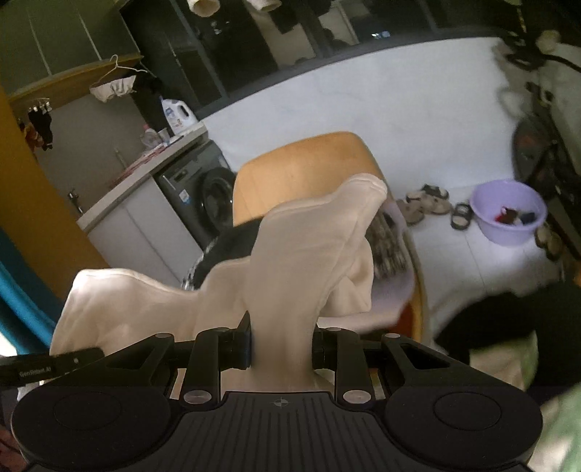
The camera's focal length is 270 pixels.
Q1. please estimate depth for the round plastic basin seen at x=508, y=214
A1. 1039 mm.

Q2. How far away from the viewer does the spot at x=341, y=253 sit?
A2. Roughly 121 mm.

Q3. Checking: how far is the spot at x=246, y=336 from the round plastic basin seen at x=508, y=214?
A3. Looks like 1566 mm.

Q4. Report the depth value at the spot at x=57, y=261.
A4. Close to 872 mm.

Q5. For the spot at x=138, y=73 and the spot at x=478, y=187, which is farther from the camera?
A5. The spot at x=138, y=73 lies farther out.

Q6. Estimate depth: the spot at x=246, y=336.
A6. It's 104 mm away.

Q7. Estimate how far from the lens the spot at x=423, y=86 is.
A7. 1104 mm or so.

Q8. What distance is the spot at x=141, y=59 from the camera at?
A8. The camera is 1740 mm from the spot at x=141, y=59.

